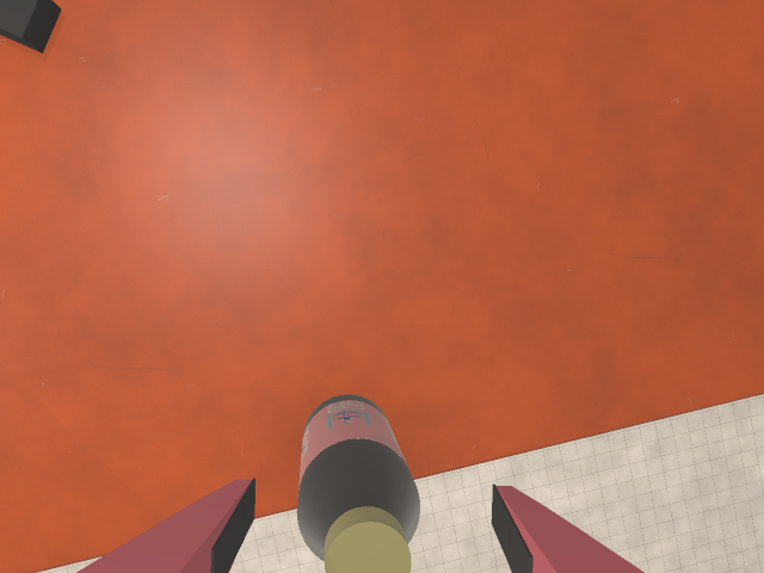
To reach the block near (29, 22), the hand has to go left.
The sideways correction needed to align the end effector with the bottle near (356, 490) is 0.7 cm to the left.
Of the point at (137, 96) and the point at (267, 219), the fingers are closer to the point at (267, 219).
Aiming the tool tip at the point at (744, 267) without moving forward requires 23.2 cm to the right and 6.1 cm up.
Along the tool axis, the bottle near (356, 490) sits beyond the tool tip by 6.8 cm.
The forward distance from the fingertips along the gripper's axis to the block near (29, 22) is 15.3 cm.
